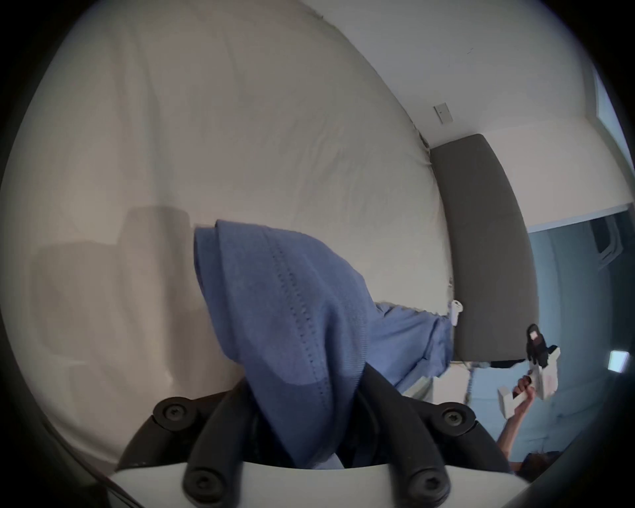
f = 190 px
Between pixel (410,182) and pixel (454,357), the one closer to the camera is pixel (410,182).
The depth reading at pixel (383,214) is 12.3 inches.
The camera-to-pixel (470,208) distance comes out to 34.0 inches.
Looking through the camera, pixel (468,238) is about 33.1 inches away.
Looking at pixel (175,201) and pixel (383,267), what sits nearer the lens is pixel (175,201).
